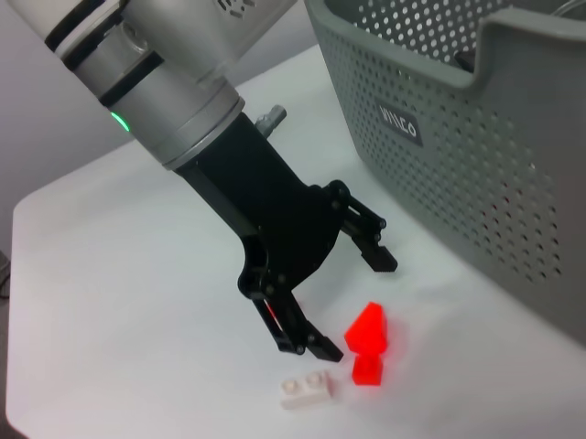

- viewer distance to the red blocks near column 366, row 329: 349 mm
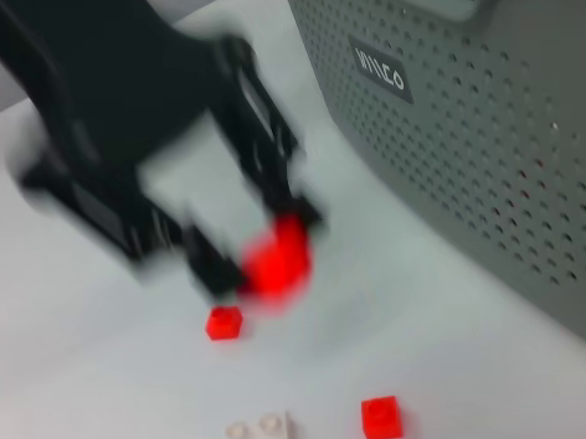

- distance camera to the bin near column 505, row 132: 276 mm
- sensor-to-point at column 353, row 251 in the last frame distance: 421 mm
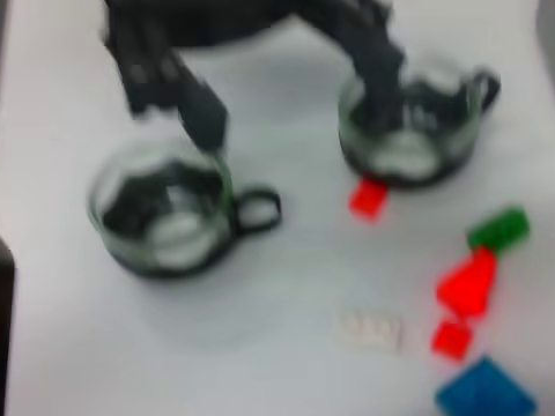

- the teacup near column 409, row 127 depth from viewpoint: 410 mm
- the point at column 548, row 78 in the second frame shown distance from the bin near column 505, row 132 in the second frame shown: 42 mm
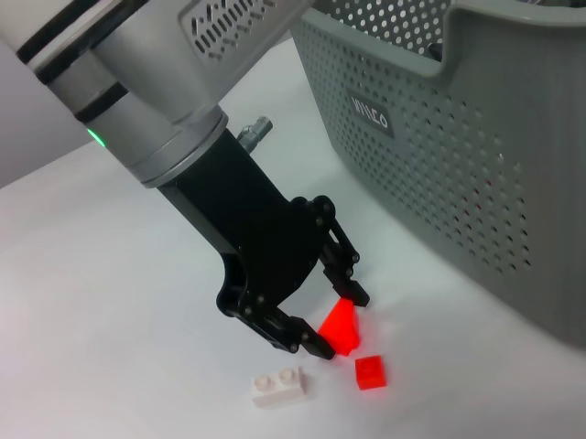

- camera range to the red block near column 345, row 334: 342 mm
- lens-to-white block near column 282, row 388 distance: 333 mm
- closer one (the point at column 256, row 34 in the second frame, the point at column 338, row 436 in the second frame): the point at column 338, row 436 in the second frame
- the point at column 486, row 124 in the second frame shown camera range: 286 mm
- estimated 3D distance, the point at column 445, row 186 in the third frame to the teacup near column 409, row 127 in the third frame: 40 mm
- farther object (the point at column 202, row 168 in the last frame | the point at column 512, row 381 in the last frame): the point at column 512, row 381 in the last frame
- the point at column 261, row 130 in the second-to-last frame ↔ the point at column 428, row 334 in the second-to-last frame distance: 173 mm
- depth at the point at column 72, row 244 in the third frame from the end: 518 mm
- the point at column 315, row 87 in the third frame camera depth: 464 mm
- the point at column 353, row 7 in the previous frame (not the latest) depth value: 318 mm
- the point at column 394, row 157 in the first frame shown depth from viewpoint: 393 mm
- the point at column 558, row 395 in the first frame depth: 293 mm
